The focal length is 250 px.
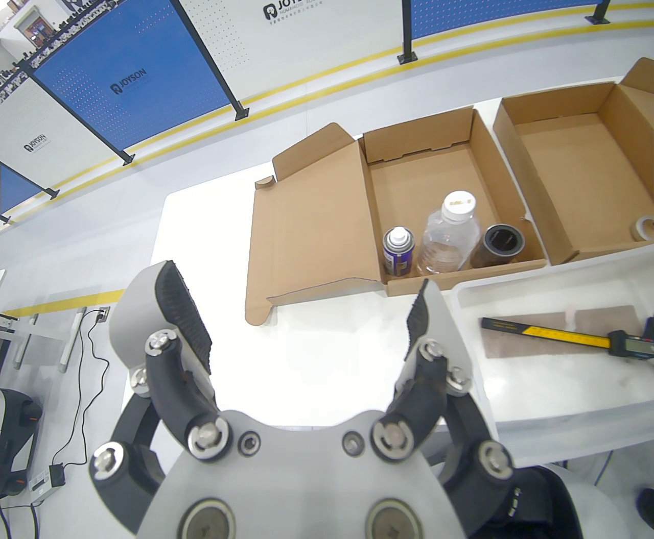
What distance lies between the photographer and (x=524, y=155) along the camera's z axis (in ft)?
1.229

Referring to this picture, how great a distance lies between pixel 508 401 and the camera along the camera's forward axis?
314mm

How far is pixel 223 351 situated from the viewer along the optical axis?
474 mm

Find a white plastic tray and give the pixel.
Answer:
[461,295]

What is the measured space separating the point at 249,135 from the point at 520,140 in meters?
2.139

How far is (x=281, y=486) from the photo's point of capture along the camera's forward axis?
0.175 feet

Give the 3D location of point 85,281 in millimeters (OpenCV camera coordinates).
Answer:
(-1868, 79, 1948)

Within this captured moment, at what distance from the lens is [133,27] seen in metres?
1.625

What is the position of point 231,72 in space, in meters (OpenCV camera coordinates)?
(-0.657, -1.694, 1.993)

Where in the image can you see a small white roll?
(644, 227)

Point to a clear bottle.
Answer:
[450, 237]

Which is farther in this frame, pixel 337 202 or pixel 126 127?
pixel 126 127

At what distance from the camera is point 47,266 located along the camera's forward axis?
226.0cm

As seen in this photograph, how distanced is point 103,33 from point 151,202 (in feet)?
4.279

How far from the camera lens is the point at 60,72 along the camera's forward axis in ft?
5.898

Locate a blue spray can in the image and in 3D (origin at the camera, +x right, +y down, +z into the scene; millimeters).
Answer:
(398,250), at (127, -31, 346)

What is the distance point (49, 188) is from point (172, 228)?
3.874 meters

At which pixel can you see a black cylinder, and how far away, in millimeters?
(497,248), 342 millimeters

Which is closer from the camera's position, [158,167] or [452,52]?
[452,52]

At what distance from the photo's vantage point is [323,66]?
78.76 inches

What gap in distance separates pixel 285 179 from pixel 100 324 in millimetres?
1909

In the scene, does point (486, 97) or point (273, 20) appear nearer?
point (486, 97)
